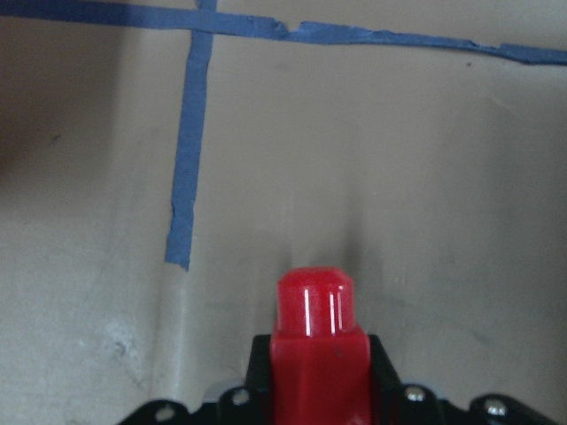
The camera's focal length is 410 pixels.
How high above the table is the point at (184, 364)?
~0.0 cm.

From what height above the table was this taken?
~17.6 cm.

